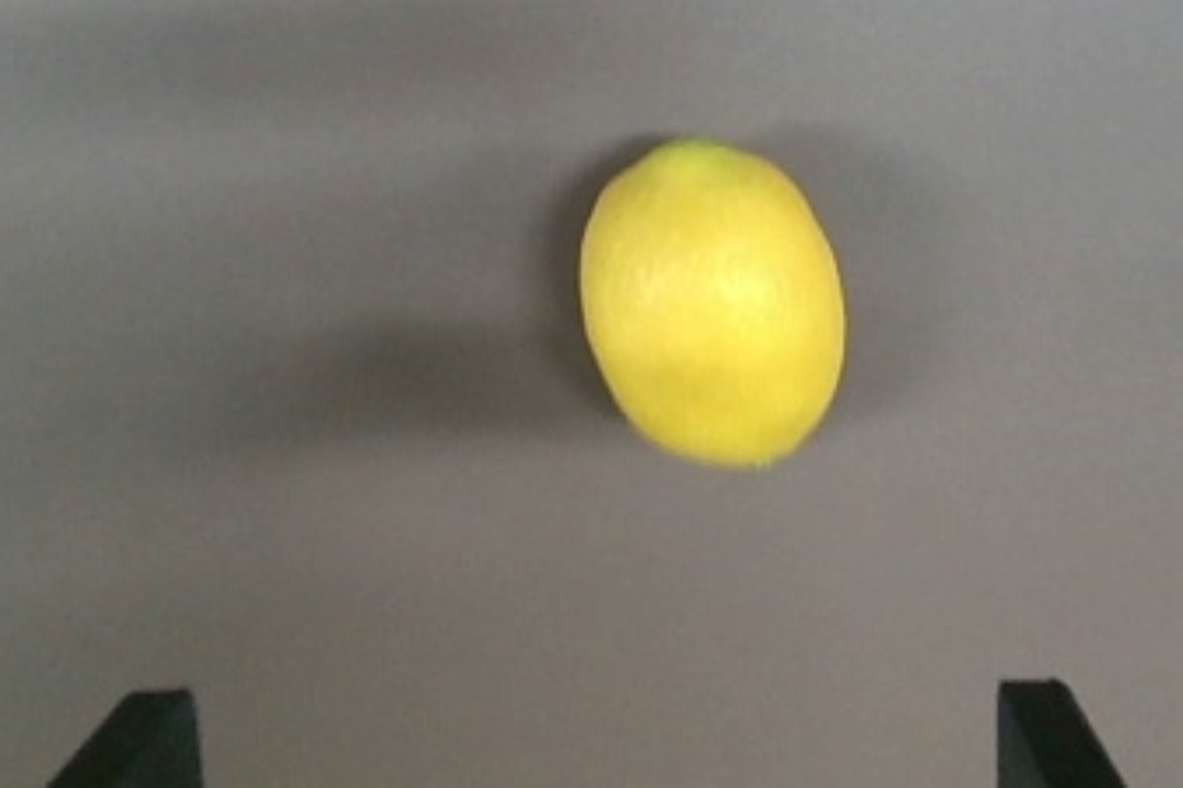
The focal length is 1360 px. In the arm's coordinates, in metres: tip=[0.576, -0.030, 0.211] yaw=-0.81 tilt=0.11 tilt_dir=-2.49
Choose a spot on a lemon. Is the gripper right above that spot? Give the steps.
Lemon: pixel (708, 271)
Spot straight below the gripper: (644, 326)
Offset right in the image: about 0.015 m
Offset up in the image: about 0.014 m
Image right, in the arm's axes = (cos(yaw), sin(yaw)) = (cos(-0.81), sin(-0.81)) = (0.689, -0.724)
Image up, in the arm's axes = (-sin(yaw), cos(yaw)) = (0.724, 0.689)
Move = offset right * image right + offset up * image up = 0.015 * (0.689, -0.724) + 0.014 * (0.724, 0.689) = (0.020, -0.001) m
New position = tip + move = (0.576, -0.030) + (0.020, -0.001) = (0.596, -0.031) m
Length of the move = sqrt(0.020^2 + (-0.001)^2) = 0.02002 m
Lined up (within 0.02 m)? 0.02002 >= 0.02, so no
